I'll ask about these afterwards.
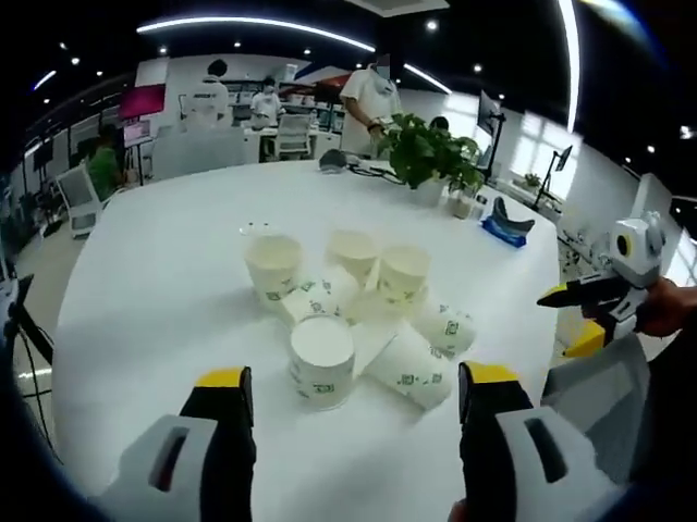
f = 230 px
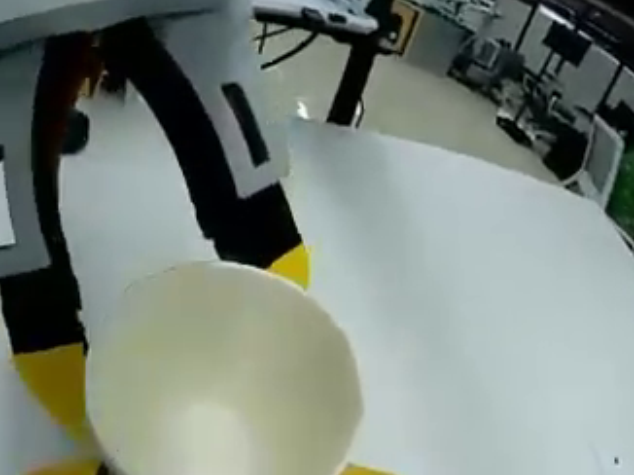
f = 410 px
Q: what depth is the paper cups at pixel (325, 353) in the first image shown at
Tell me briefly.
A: Roughly 0.17 m.
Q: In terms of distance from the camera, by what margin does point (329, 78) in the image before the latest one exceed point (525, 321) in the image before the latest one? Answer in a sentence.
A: I'd say 4.13 m.
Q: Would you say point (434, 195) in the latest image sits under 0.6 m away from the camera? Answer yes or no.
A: Yes.
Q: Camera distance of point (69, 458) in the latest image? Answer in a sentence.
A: I'd say 0.15 m.
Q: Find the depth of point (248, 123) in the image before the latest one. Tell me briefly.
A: Somewhere near 3.24 m.
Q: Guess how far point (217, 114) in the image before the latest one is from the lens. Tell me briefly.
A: 1.56 m, roughly.
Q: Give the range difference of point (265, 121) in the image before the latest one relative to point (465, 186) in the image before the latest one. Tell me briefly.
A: 2.35 m more distance.
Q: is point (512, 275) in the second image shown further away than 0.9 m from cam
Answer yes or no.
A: No.
